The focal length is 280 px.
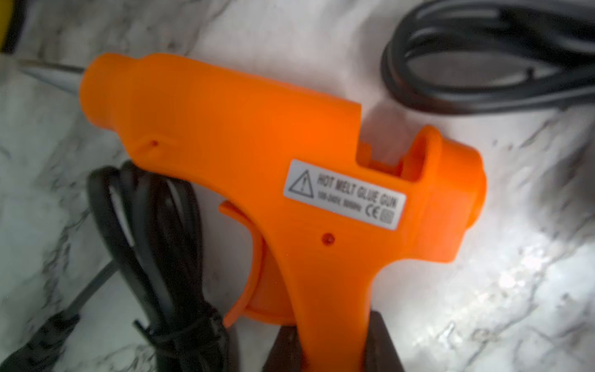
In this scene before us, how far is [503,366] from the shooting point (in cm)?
8.6

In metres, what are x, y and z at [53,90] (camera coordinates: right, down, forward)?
(-0.077, -0.029, 0.097)

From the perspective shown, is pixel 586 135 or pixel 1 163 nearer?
pixel 586 135

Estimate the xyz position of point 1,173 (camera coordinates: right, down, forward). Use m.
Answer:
(-0.102, -0.005, 0.110)

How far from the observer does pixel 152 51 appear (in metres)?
0.087

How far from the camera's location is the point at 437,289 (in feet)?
0.273

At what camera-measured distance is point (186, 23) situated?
8.3 centimetres

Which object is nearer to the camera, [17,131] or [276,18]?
[276,18]

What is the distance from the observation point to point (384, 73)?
7.1 centimetres

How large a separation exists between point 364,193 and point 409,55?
0.036m

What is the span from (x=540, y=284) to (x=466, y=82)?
60mm

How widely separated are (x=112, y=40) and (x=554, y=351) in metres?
0.161

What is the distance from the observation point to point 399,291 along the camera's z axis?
8.5 cm

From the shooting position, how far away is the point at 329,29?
74mm

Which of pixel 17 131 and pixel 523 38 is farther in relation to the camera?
pixel 17 131

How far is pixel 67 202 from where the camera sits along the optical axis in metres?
0.107

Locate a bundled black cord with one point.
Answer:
[163, 259]

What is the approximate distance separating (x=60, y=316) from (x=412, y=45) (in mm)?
150
